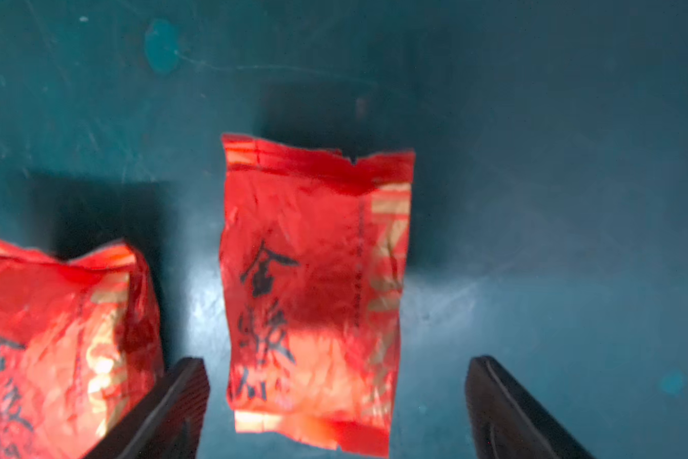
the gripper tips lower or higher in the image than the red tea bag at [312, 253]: lower
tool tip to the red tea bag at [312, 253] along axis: 1 centimetre
